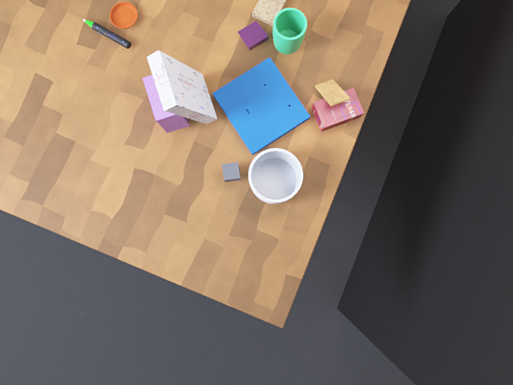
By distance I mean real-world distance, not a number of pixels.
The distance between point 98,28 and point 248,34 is 319mm.
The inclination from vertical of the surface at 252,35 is 73°.
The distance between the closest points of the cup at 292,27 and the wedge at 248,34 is 10mm.
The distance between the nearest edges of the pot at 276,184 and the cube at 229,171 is 18mm.
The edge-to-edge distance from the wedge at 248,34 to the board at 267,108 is 40mm.
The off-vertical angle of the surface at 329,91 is 50°.
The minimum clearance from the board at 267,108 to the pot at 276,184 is 17mm.
